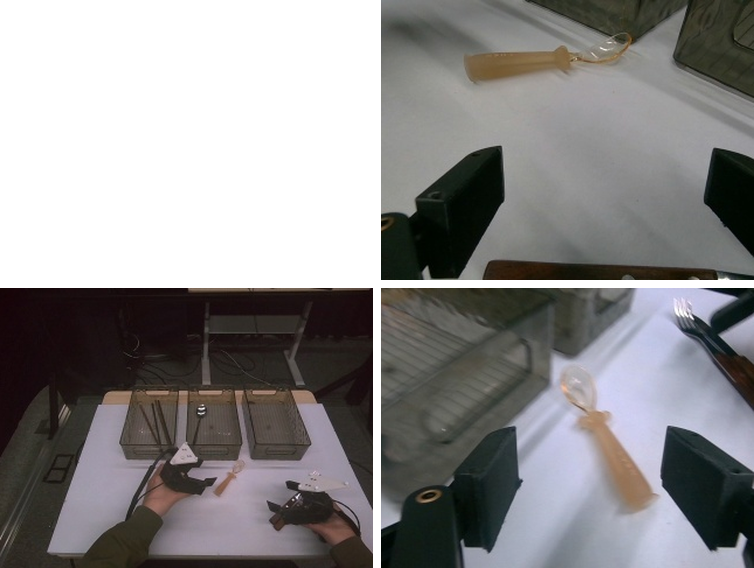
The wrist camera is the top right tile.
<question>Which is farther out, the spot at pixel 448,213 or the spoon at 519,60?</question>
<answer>For the spot at pixel 448,213 versus the spoon at 519,60, the deeper object is the spoon at 519,60.</answer>
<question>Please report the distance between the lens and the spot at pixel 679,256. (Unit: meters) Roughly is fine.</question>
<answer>The estimated depth of the spot at pixel 679,256 from the camera is 0.11 m.</answer>
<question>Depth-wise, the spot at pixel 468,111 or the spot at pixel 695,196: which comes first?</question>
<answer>In the comparison between the spot at pixel 468,111 and the spot at pixel 695,196, the closer to the camera is the spot at pixel 695,196.</answer>
